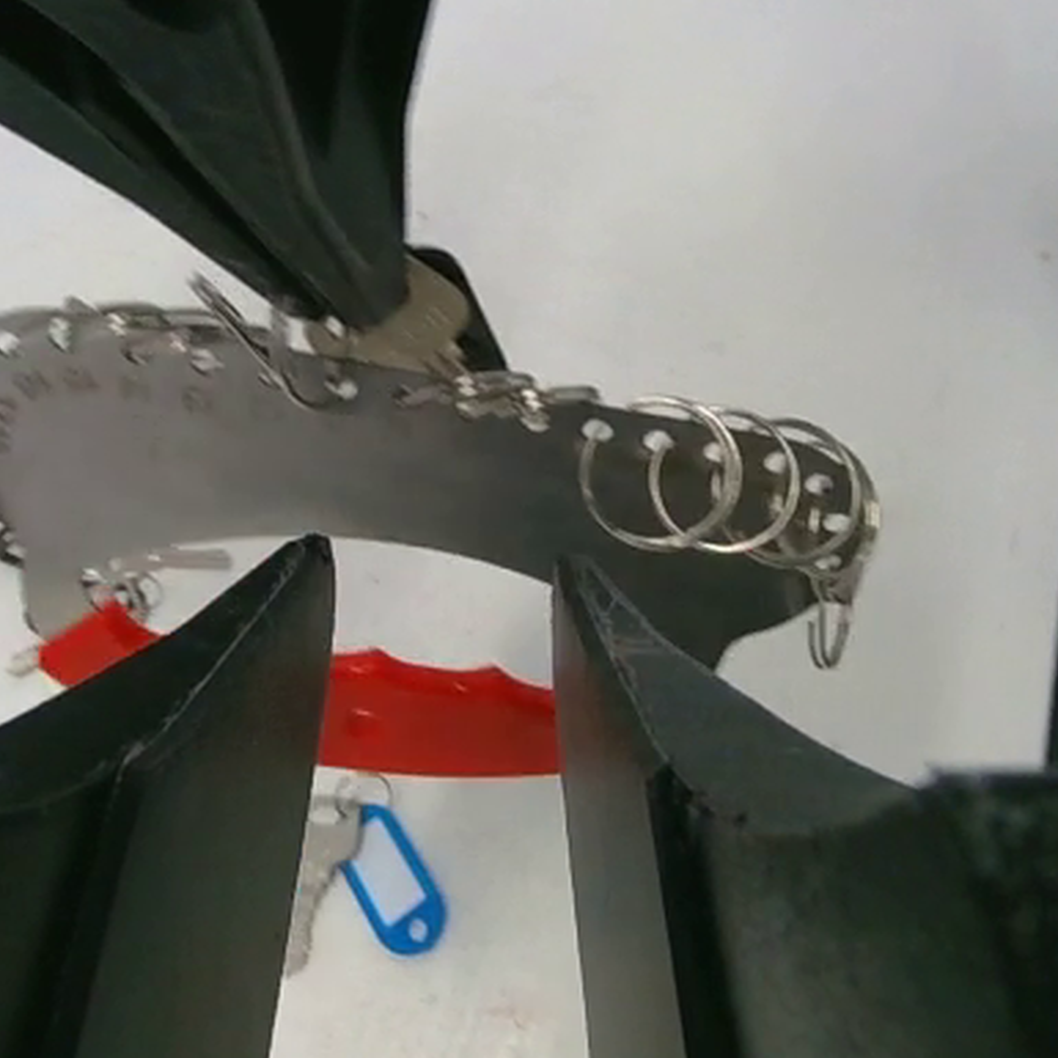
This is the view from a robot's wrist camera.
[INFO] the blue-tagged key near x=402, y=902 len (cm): 3.9
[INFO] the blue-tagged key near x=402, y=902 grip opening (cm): 2.2
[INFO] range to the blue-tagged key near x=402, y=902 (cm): 32.0
